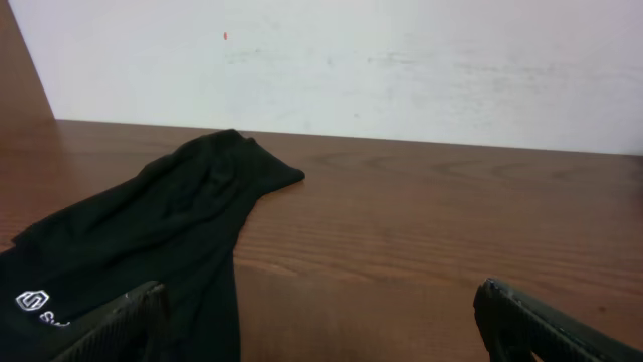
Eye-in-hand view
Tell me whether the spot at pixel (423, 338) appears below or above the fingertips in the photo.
The spot at pixel (423, 338) appears below the fingertips in the photo.
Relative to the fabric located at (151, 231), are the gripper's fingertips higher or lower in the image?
The gripper's fingertips are lower in the image.
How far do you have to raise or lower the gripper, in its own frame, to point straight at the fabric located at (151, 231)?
Shift 0.117 m down.
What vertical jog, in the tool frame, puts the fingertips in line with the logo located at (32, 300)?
It's 0.113 m down in the gripper's frame.
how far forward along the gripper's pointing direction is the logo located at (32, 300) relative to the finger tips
Looks like 0.106 m.
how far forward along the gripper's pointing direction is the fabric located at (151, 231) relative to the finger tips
Looks like 0.200 m.
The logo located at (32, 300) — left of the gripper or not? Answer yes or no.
yes
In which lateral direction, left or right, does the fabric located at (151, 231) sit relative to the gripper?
Left!
